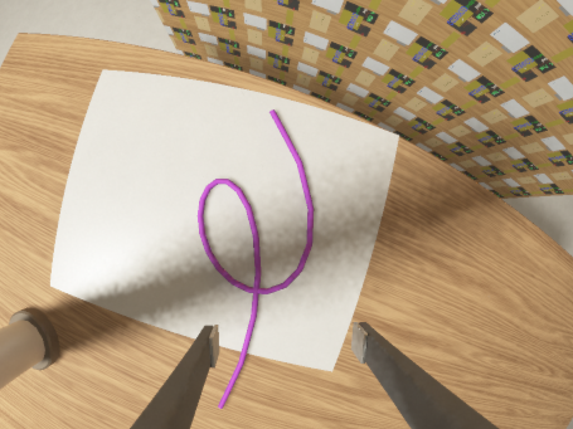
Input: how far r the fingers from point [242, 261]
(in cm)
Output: 19 centimetres
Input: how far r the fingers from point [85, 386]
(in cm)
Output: 36 centimetres
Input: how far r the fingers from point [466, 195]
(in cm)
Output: 32 centimetres
